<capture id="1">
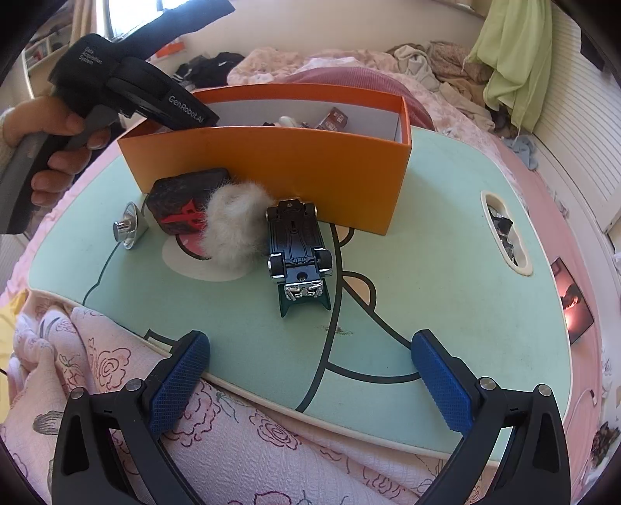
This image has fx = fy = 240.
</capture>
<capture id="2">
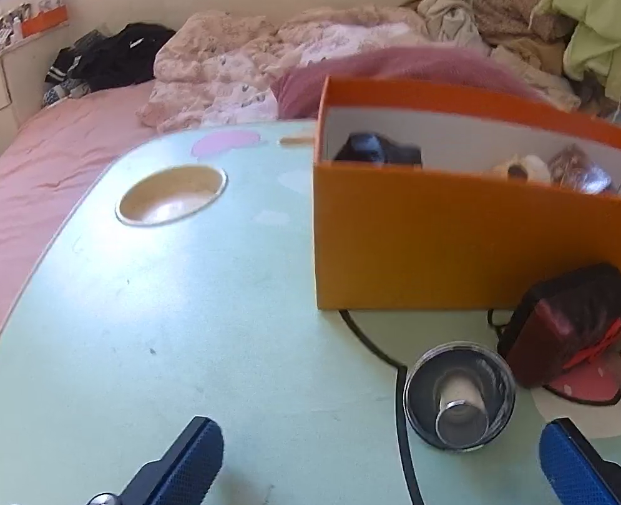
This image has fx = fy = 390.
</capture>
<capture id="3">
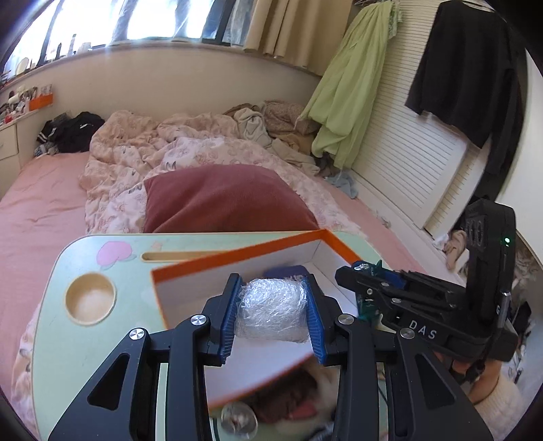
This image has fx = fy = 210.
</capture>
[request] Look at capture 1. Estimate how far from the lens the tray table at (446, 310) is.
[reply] In camera coordinates, the tray table at (446, 310) has a depth of 12.9 centimeters.
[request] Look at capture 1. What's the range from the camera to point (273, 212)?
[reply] From the lens, point (273, 212) is about 13.3 centimeters away.
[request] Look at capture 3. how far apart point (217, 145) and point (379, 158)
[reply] The distance of point (217, 145) from point (379, 158) is about 79.8 centimeters.
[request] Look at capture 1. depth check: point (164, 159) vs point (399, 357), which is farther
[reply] Between point (164, 159) and point (399, 357), the more distant from the lens is point (164, 159).
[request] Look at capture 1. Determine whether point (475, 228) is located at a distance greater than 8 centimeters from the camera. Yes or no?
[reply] Yes.
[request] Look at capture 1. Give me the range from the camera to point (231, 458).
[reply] The estimated depth of point (231, 458) from the camera is 6.4 centimeters.
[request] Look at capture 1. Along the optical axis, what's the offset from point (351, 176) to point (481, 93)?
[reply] The depth gap between point (351, 176) and the farther point (481, 93) is 51.2 centimeters.
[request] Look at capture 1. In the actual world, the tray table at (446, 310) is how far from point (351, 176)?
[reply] The 3D distance between the tray table at (446, 310) and point (351, 176) comes to 9.9 centimeters.
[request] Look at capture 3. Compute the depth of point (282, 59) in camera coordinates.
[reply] Point (282, 59) sits 95.2 centimeters from the camera.
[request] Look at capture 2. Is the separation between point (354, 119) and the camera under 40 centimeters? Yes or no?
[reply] Yes.
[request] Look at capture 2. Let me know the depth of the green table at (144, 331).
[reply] The distance from the camera to the green table at (144, 331) is 15.8 centimeters.
